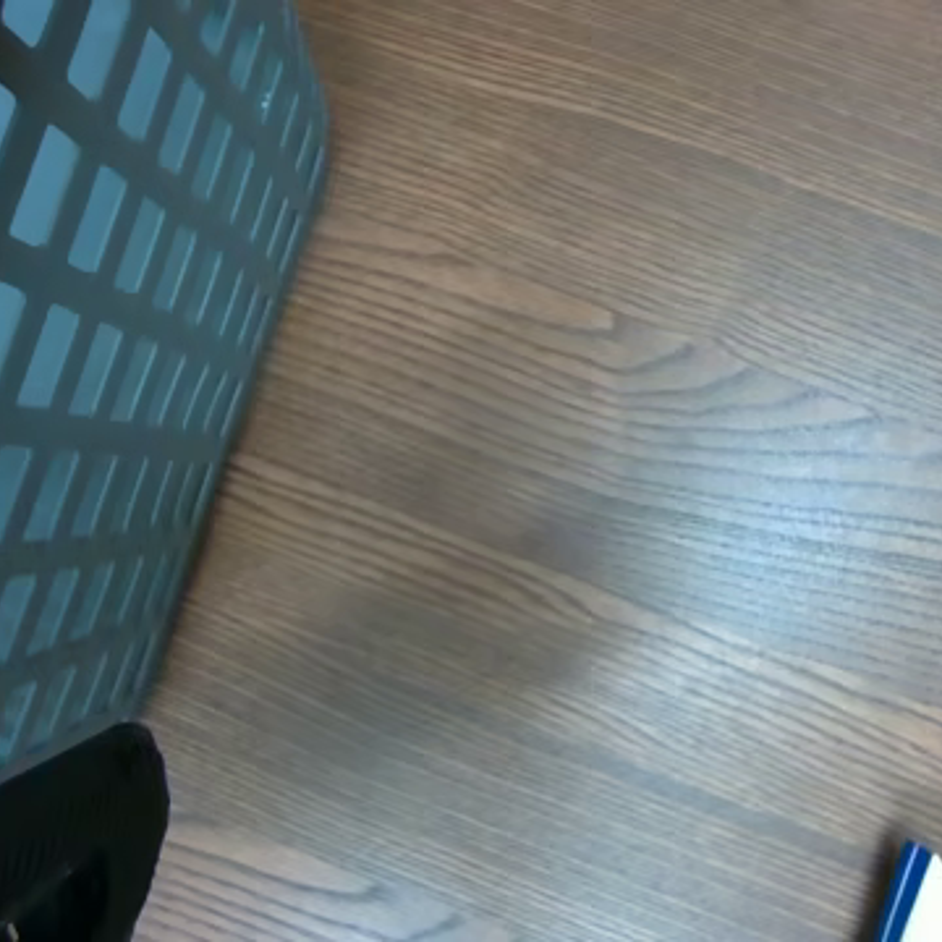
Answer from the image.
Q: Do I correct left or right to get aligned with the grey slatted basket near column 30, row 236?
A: left
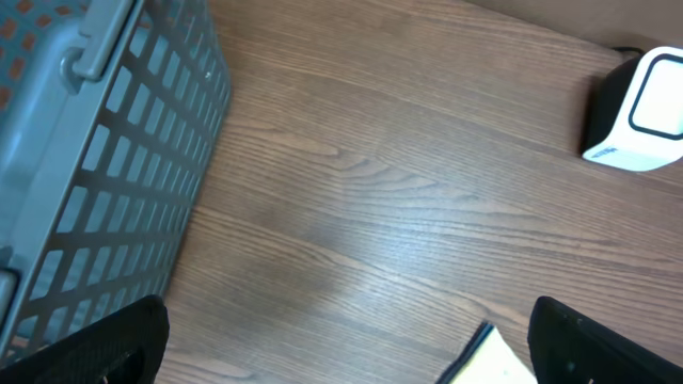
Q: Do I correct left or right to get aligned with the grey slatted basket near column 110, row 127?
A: left
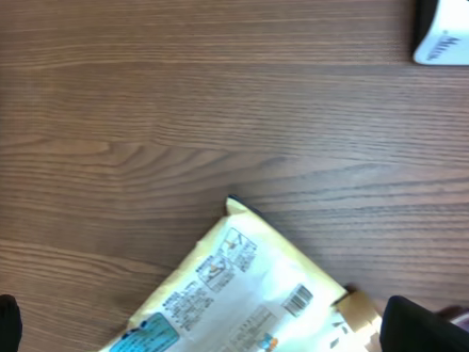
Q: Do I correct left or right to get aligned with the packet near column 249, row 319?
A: right
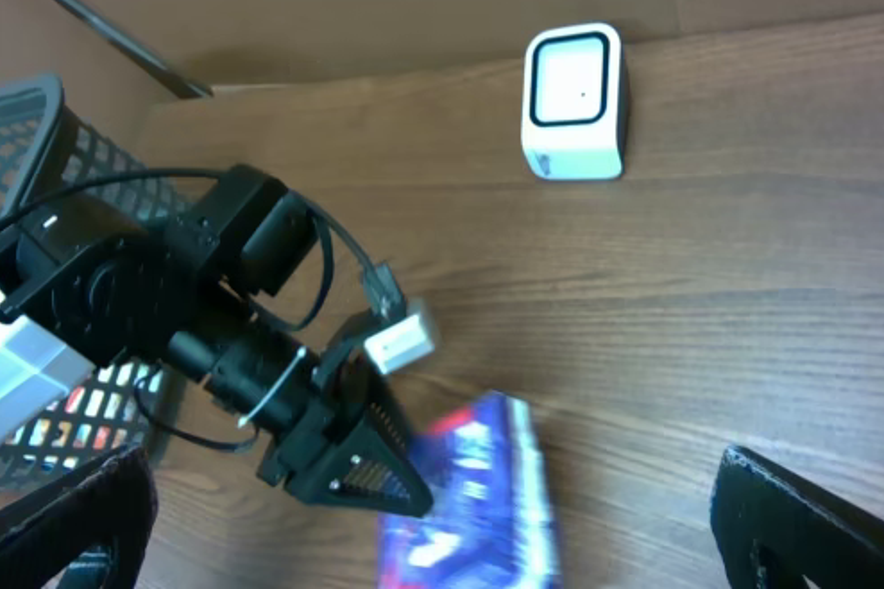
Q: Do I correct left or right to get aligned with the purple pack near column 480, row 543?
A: right
